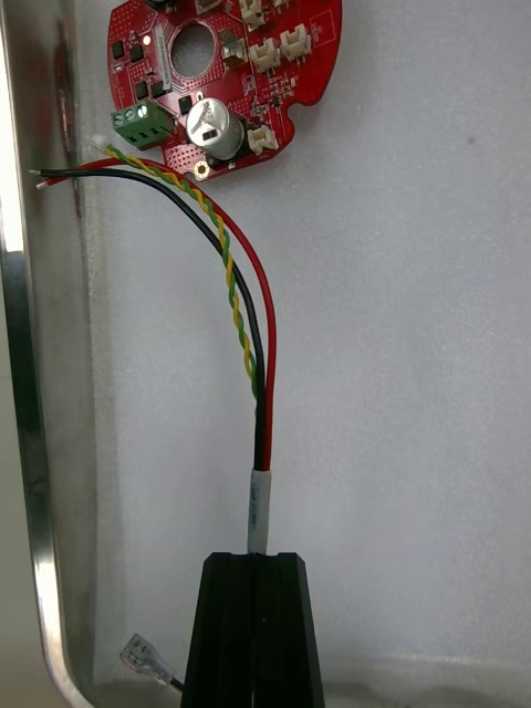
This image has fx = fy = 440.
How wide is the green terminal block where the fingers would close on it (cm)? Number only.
2.1
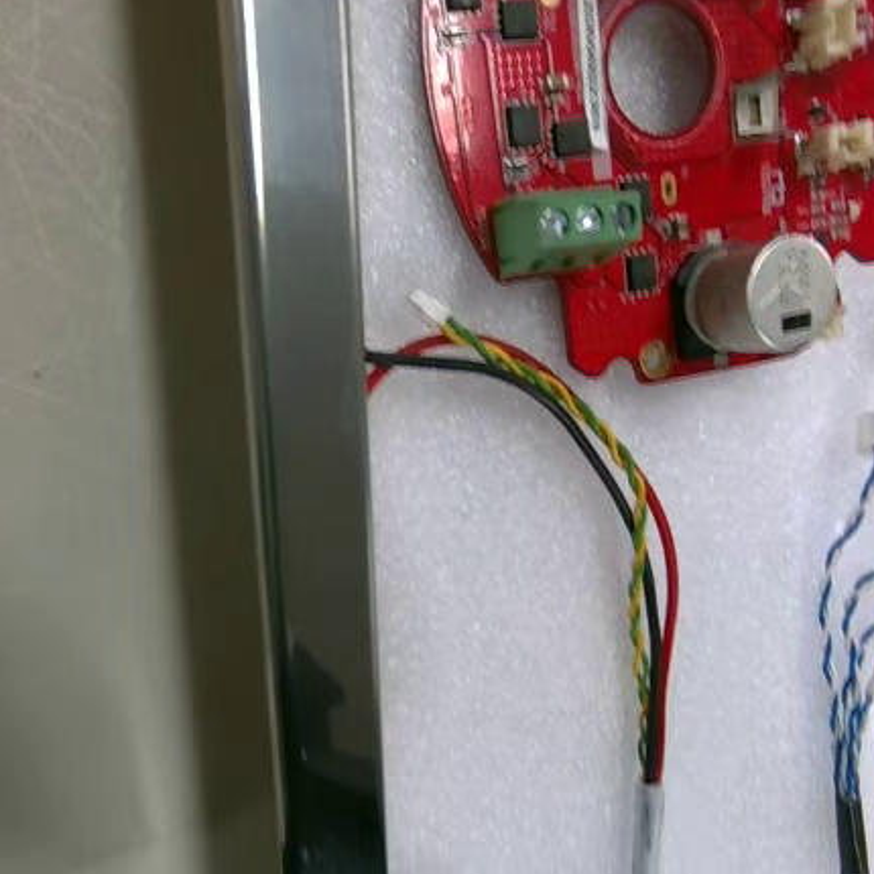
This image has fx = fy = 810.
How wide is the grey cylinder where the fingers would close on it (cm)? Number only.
1.6
